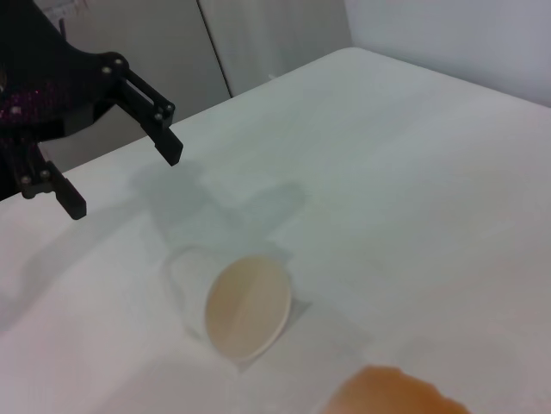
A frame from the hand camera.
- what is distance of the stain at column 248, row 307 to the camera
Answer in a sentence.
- It's 0.402 metres away.
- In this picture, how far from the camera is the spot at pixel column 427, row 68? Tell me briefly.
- 0.694 metres from the camera.
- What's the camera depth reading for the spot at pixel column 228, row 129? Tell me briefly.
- 0.672 metres or so.
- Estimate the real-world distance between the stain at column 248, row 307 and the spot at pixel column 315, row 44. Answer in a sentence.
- I get 0.652 metres.
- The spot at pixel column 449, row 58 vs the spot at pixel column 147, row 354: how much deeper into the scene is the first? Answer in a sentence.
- The spot at pixel column 449, row 58 sits 0.260 metres further back.
